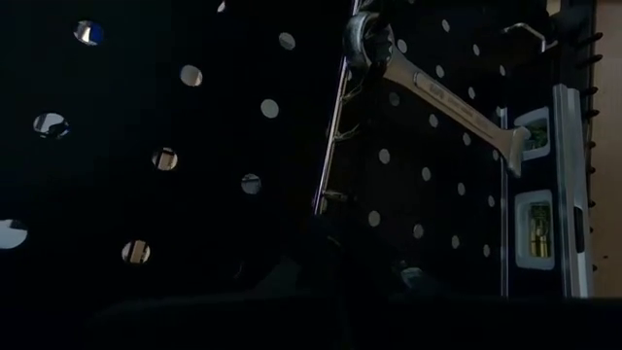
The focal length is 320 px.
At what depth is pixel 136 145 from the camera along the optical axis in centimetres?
8.7

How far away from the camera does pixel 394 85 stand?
0.147m

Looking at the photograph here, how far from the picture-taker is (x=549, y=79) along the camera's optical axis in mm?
205

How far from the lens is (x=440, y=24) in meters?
0.175

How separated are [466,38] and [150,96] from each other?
0.184m

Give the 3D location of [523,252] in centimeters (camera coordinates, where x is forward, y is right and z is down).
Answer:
(19.5, 13.2, 4.6)

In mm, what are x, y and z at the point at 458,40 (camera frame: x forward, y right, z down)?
(186, 86, -82)

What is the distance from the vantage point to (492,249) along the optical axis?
0.193 metres

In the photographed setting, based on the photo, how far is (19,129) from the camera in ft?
0.244

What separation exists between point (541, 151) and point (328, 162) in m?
0.157

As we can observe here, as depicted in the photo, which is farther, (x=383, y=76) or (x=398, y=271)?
(x=383, y=76)

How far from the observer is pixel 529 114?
8.10 inches

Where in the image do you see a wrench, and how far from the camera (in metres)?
[437, 101], 0.151 metres

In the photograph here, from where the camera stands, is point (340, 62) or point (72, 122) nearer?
point (72, 122)

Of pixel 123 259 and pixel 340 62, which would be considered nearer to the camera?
pixel 123 259

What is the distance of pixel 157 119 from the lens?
9.1 centimetres

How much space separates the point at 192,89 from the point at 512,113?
21.2 centimetres

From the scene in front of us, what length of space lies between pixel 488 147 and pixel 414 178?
0.073 m
